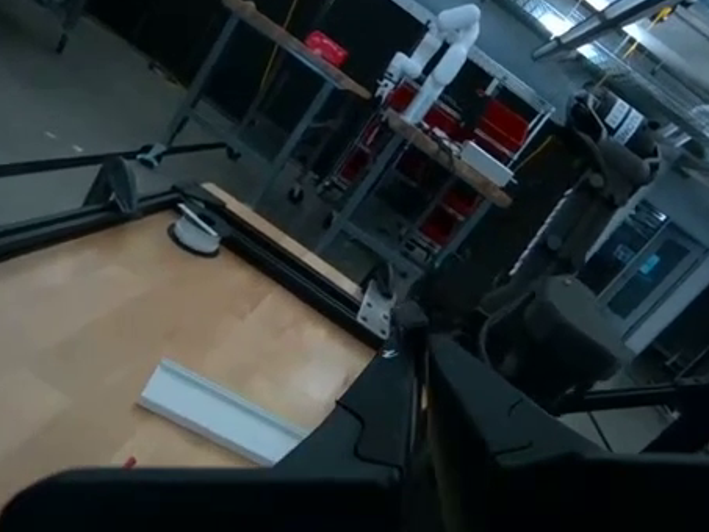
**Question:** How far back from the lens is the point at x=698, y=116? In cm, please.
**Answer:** around 415.6 cm

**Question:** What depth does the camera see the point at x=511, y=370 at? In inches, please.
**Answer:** around 12.3 in

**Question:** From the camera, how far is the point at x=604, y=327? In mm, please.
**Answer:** around 311 mm

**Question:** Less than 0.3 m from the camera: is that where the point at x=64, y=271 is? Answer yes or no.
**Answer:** no

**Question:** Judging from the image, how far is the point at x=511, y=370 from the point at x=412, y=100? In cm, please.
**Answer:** around 253.8 cm

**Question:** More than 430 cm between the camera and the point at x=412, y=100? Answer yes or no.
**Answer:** no

